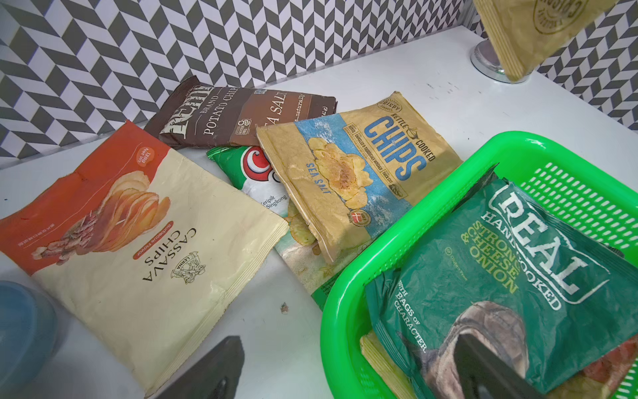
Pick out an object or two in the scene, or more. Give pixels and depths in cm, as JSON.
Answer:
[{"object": "green basket", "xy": [333, 311], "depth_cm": 18.5}, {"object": "dark green REAL bag", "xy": [500, 276], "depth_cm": 23.1}]

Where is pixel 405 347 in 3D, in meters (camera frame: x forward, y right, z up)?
(0.202, 0.062, -0.115)

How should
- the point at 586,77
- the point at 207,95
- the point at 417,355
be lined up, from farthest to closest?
the point at 586,77, the point at 207,95, the point at 417,355

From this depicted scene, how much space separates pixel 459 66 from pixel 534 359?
594mm

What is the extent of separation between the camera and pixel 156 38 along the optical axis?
0.330 m

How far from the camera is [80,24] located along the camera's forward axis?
28.4 centimetres

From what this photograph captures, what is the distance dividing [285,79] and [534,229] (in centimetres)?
49.5

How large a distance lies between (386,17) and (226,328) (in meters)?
0.661

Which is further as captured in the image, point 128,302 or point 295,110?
point 295,110

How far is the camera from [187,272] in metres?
0.227

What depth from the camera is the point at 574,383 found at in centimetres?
20.4

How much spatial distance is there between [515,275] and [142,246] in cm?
39.4

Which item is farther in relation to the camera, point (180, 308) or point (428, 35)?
point (428, 35)

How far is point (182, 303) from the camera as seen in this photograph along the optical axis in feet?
0.706

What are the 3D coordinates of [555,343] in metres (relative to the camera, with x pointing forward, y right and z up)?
(0.213, 0.210, -0.118)

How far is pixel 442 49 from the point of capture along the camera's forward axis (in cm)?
58.9

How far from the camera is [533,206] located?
0.832 feet

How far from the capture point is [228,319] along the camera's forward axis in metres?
0.242
